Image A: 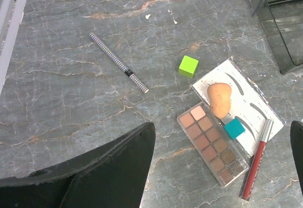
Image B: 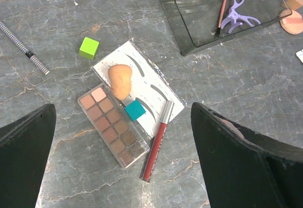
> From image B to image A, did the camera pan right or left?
Left
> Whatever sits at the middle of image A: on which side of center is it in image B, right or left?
Left
